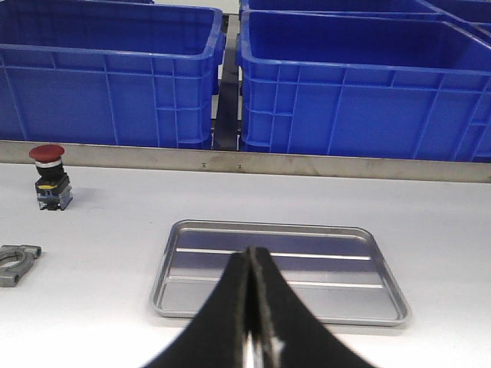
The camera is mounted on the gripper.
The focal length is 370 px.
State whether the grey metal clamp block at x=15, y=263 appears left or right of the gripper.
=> left
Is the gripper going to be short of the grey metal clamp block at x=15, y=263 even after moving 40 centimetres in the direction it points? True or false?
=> false
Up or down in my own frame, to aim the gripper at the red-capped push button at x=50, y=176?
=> down
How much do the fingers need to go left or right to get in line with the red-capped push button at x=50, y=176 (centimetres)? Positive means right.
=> -22.8
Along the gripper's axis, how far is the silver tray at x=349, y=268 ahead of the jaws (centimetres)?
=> 22.8
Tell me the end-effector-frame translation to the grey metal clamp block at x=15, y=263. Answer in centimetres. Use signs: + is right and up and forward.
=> [-22.9, -14.2, 22.7]
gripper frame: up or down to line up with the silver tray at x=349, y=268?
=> down
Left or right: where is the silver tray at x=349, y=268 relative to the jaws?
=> right
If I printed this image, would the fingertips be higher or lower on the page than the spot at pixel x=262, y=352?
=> higher
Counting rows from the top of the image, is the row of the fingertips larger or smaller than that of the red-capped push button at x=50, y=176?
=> larger
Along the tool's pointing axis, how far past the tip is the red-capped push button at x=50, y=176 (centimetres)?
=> 31.9
